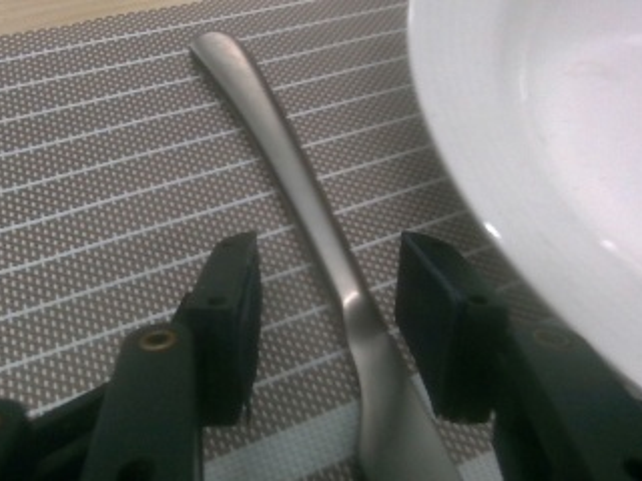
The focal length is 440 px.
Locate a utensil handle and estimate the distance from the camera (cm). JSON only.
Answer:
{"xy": [303, 201], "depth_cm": 12.9}

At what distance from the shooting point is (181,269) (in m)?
0.117

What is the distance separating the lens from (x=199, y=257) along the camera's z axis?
0.119 m

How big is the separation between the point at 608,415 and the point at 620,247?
93 millimetres

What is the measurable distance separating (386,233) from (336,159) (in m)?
0.029

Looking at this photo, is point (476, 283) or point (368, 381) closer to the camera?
point (476, 283)

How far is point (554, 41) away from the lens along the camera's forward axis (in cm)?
15.2

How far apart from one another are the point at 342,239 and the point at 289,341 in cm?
3.3

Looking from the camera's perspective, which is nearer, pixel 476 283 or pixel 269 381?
pixel 476 283

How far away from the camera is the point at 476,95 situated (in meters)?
0.118

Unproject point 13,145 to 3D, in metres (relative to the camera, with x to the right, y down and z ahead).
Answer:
(-0.094, -0.029, 0.125)

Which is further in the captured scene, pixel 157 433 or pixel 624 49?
pixel 624 49

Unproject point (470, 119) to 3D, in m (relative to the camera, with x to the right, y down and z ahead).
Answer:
(0.037, -0.030, 0.112)

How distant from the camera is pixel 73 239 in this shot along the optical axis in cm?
11.6

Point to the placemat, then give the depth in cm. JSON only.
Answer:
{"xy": [91, 191], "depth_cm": 12.2}

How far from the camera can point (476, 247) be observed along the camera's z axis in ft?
0.435

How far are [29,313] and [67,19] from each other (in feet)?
0.351

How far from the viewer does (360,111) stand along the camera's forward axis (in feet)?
0.485

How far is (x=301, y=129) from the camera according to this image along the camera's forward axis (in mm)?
142
